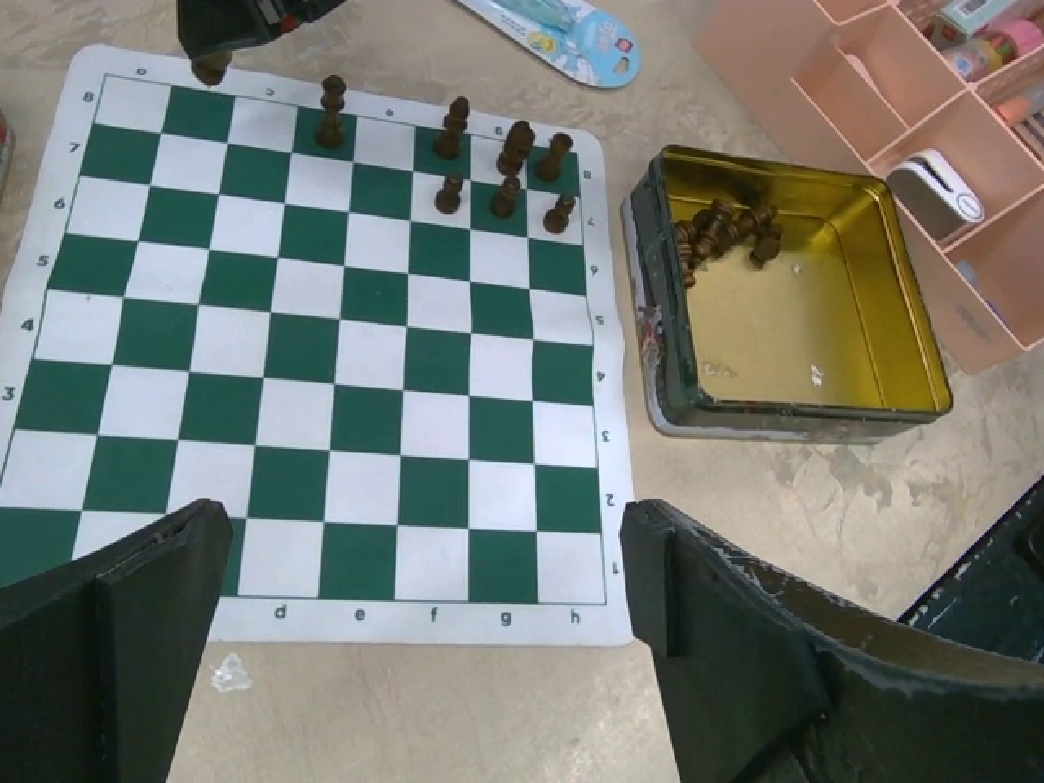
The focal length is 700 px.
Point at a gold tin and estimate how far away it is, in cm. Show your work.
Pixel: (788, 346)
Edges: (635, 294), (919, 294)
Apparent size = 919 - 635 = 284 px
True size: about 18.1 cm
Depth = focal length * true size / apparent size = 700 * 18.1 / 284 = 44.6 cm
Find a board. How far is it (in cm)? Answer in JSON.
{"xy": [309, 351], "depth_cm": 37.8}
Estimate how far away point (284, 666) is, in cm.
32.2
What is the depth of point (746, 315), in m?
0.457
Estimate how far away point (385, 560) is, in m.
0.349
